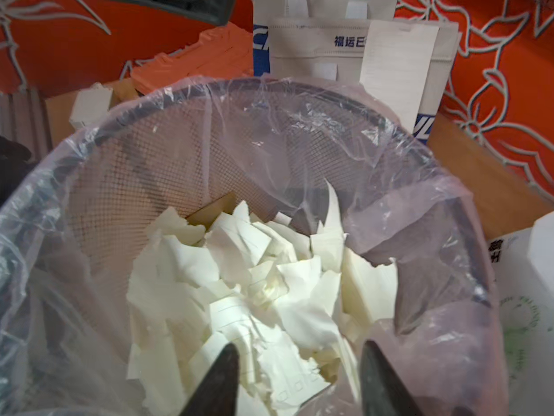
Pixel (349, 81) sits 31.9 centimetres from the camera.
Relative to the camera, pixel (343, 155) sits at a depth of 22.9 centimetres.
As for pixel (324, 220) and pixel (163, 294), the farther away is pixel (324, 220).
